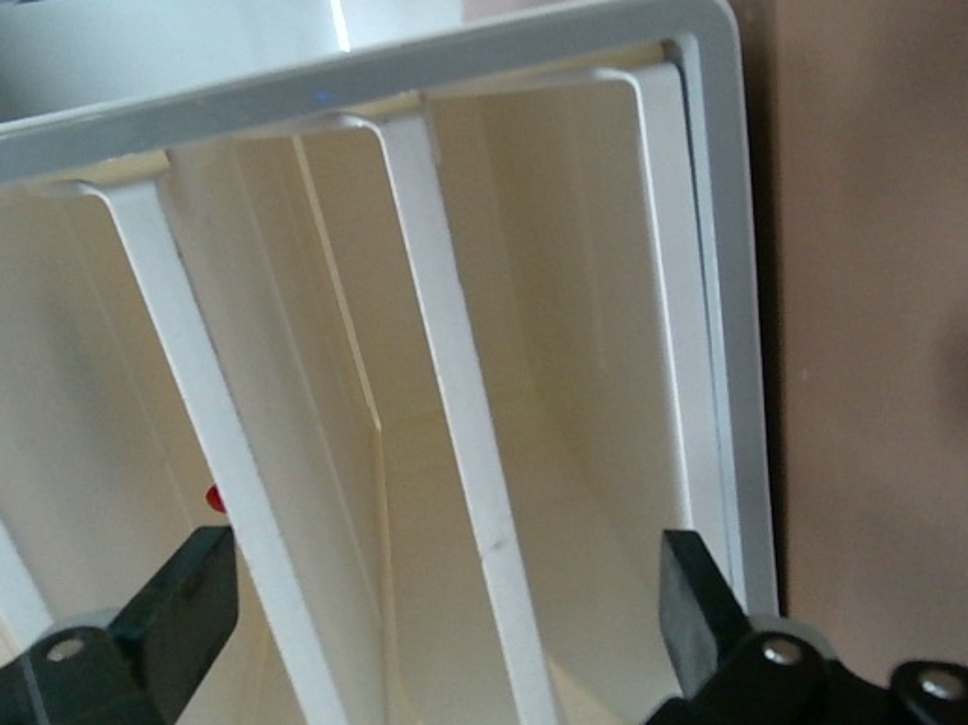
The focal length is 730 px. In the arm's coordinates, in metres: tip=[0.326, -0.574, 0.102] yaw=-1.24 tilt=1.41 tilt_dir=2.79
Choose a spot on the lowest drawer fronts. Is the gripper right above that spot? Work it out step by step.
Lowest drawer fronts: pixel (453, 398)
Going straight down, the gripper lands at: (868, 448)
Gap right in the picture ≈ -0.048 m
Gap up in the picture ≈ -0.013 m (measured parallel to the ground, though from here the point appears above the landing spot)
Picture right, in the arm's axes = (cos(yaw), sin(yaw)) = (cos(-1.24), sin(-1.24)) = (0.325, -0.946)
Picture up, in the arm's axes = (-sin(yaw), cos(yaw)) = (0.946, 0.325)
Move = gap right × picture right + gap up × picture up = -0.048 × (0.325, -0.946) + (-0.013) × (0.946, 0.325) = (-0.028, 0.041) m
Target = tip + move = (0.326, -0.574) + (-0.028, 0.041) = (0.298, -0.533) m
Distance to move = √((-0.028)² + 0.041²) = 0.050 m
Lined up (within 0.02 m)? 0.050 ≥ 0.02, so no
